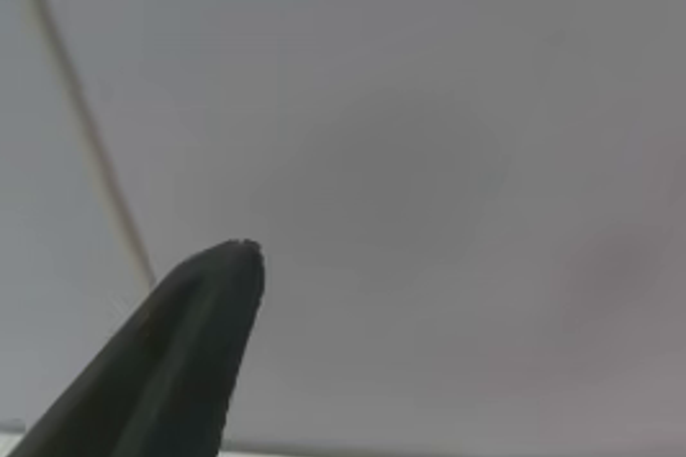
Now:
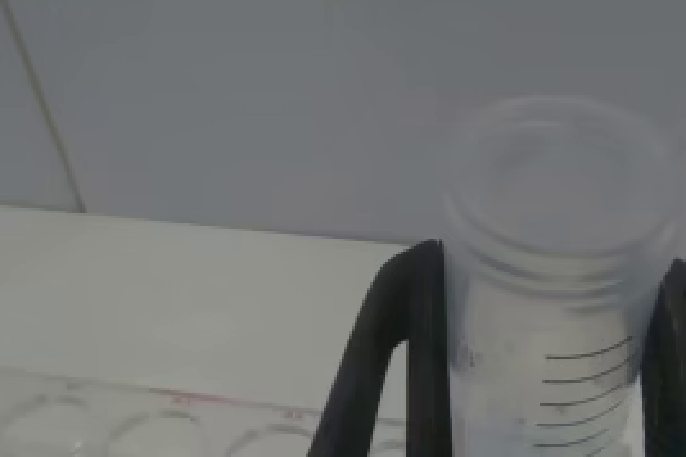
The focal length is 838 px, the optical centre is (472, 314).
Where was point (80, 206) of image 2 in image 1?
out of view
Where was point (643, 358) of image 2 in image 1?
on the gripper
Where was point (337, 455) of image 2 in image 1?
on the gripper
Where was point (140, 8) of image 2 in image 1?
out of view
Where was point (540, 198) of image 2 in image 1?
out of view
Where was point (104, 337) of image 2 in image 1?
out of view
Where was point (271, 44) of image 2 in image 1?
out of view
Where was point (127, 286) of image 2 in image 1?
out of view
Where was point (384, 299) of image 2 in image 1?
on the gripper
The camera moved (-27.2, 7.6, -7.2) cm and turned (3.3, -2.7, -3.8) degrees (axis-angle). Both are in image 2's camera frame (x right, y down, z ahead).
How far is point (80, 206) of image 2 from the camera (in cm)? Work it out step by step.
Match in image 1: out of view, so can't triangulate
Estimated depth ≈ 45.2 cm
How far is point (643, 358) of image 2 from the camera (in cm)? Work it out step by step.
Match in image 1: it moves with the camera, so can't triangulate
Estimated depth ≈ 11.7 cm
